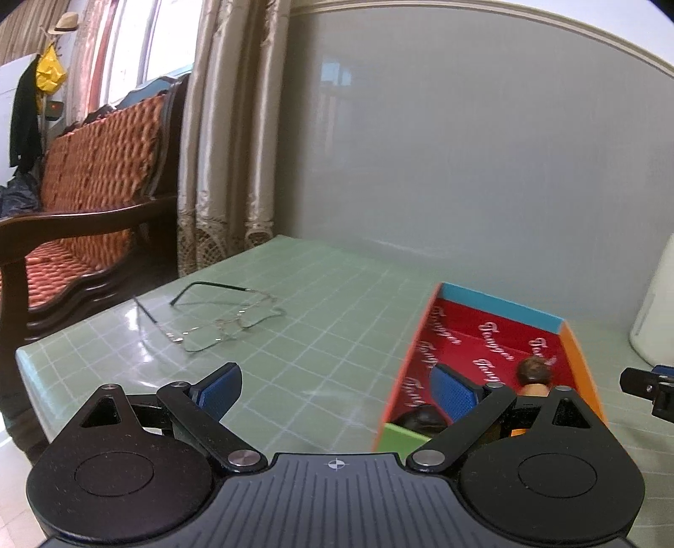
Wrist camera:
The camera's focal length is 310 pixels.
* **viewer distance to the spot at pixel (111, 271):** 0.603m
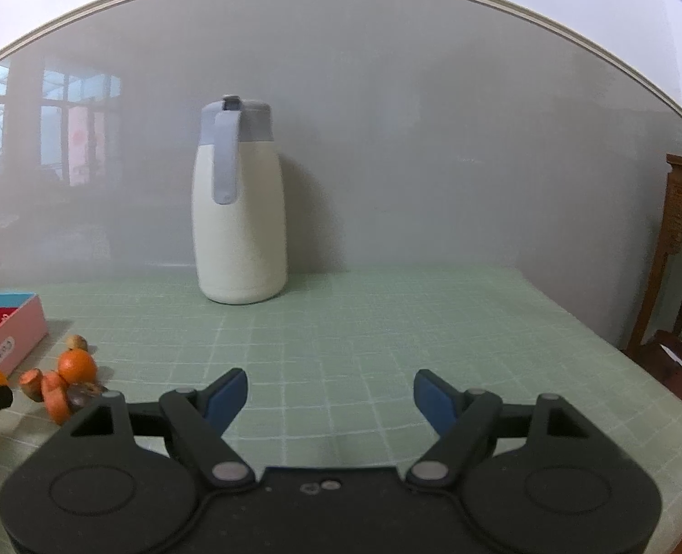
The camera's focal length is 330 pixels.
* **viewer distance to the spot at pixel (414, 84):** 0.496m
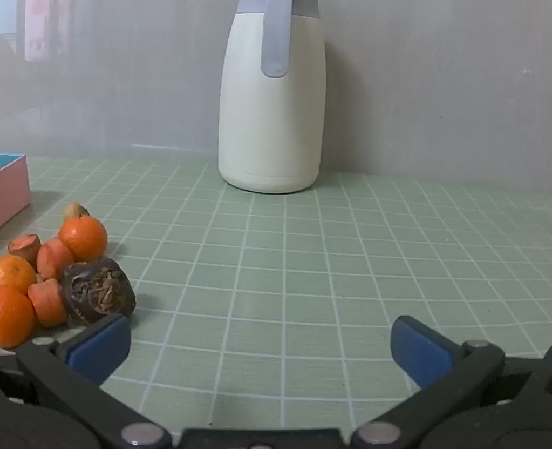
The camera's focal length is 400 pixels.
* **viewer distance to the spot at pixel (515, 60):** 0.518m
